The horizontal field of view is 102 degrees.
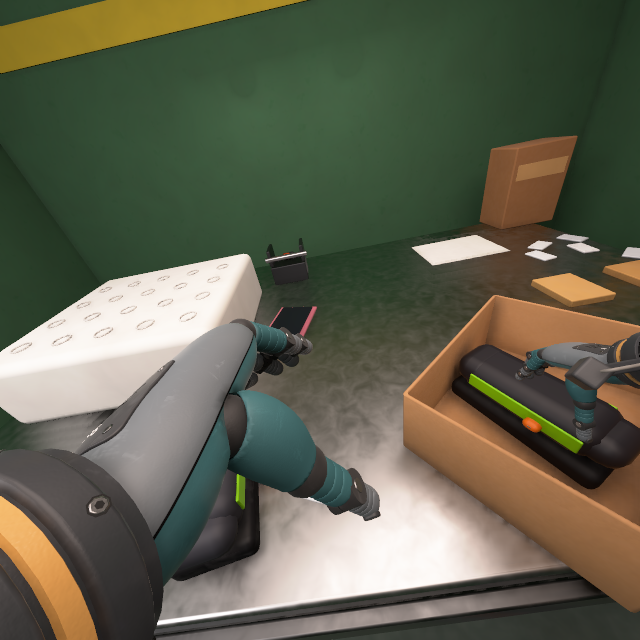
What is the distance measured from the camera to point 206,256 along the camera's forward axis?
102.67 inches

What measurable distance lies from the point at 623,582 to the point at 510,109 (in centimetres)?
296.5

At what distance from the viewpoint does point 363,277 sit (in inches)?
65.26

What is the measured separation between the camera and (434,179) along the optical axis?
92.88 inches

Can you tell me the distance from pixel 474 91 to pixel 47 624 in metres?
3.017

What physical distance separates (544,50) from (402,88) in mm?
1081

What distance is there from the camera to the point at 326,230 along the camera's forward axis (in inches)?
100.20

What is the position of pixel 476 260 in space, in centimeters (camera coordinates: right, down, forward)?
(96.8, -36.8, 157.5)

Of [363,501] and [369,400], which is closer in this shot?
[363,501]

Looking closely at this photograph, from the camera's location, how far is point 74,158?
2.100m

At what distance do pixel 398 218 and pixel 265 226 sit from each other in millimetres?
1315

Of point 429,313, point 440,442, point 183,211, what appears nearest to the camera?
point 440,442

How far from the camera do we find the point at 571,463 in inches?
22.17

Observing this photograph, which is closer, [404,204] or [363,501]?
[363,501]

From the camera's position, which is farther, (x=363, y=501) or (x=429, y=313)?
(x=429, y=313)

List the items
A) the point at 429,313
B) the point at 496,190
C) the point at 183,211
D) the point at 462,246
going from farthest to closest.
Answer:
the point at 183,211, the point at 496,190, the point at 462,246, the point at 429,313

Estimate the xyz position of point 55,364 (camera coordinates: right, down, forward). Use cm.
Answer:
(-91.9, 15.5, 88.5)

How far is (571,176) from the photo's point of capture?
2.408 m

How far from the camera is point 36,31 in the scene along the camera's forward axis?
1.706m

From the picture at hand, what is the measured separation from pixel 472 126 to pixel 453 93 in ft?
1.014

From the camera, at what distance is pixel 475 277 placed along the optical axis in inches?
55.49

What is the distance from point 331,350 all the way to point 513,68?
2.679 m

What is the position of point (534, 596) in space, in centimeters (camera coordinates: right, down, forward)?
(41.3, 53.2, 49.0)
